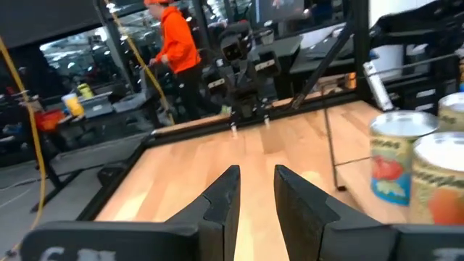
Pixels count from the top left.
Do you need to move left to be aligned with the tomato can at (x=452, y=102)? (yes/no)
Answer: no
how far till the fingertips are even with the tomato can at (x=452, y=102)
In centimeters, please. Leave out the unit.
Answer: 15.1
